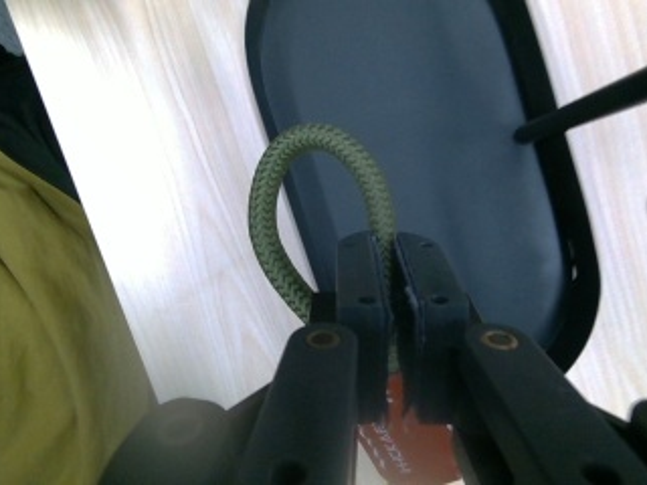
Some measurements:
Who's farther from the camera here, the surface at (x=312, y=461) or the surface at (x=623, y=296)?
The surface at (x=623, y=296) is the more distant one.
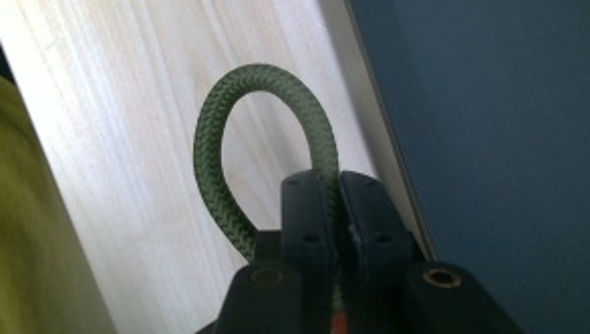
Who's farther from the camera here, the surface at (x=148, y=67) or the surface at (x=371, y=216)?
The surface at (x=148, y=67) is the more distant one.
